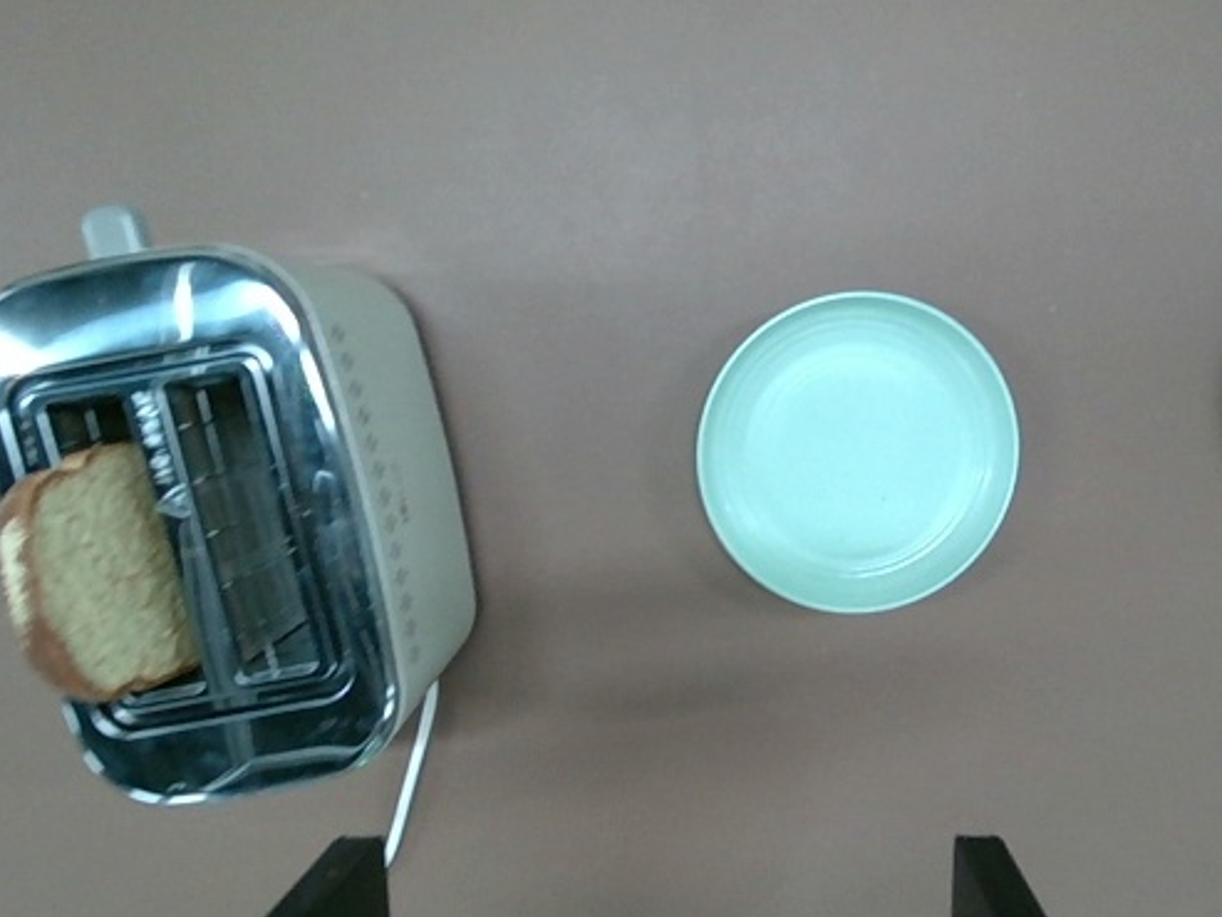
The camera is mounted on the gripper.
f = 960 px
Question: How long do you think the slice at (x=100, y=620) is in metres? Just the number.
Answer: 0.098

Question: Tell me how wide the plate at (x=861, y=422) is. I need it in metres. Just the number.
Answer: 0.199

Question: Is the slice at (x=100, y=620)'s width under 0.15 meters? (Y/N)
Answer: Y

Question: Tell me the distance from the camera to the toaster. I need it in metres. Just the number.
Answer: 0.412

